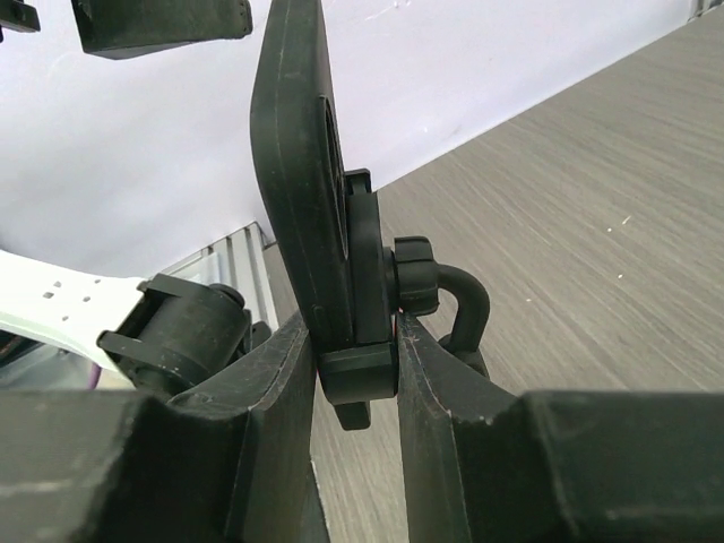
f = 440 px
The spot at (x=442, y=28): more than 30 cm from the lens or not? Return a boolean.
true
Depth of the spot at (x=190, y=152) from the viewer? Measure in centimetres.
56.0 cm
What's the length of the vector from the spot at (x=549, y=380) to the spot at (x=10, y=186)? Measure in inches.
24.0 in
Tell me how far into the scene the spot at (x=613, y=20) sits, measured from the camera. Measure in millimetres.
624 mm
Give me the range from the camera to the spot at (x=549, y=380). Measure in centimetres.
31.6 cm
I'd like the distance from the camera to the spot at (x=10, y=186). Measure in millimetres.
515 mm
